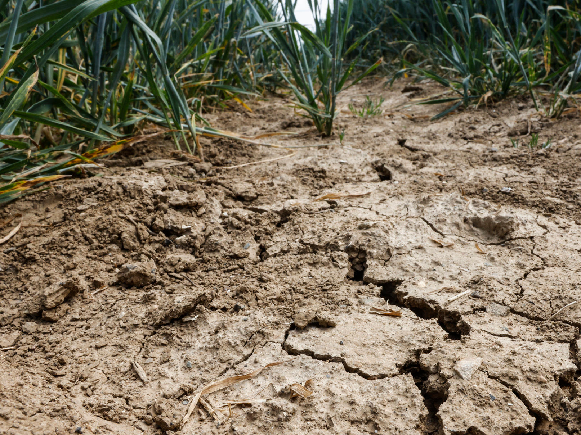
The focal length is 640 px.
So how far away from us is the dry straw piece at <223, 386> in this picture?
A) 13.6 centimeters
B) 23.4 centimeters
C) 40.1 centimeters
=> C)
